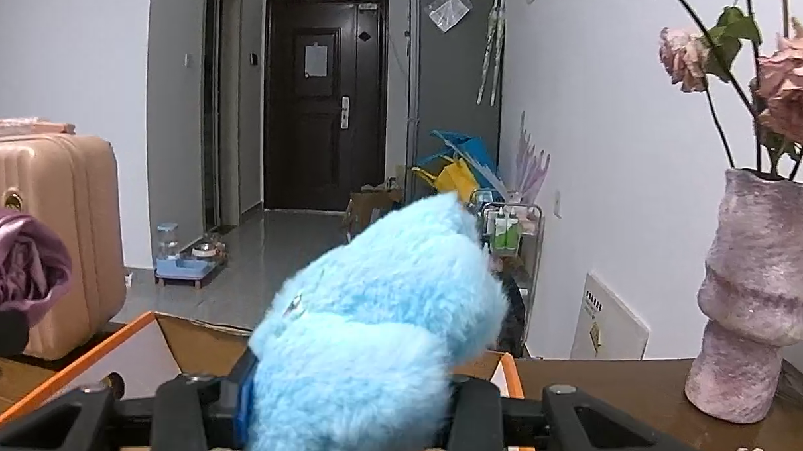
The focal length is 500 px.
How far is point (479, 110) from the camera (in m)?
2.79
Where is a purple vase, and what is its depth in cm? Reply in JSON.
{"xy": [752, 283], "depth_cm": 31.9}
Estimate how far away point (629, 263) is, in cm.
107.2
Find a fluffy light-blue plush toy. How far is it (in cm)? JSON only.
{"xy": [358, 346], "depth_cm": 9.7}
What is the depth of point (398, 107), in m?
4.59
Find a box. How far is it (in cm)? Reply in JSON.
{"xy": [152, 349], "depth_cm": 43.8}
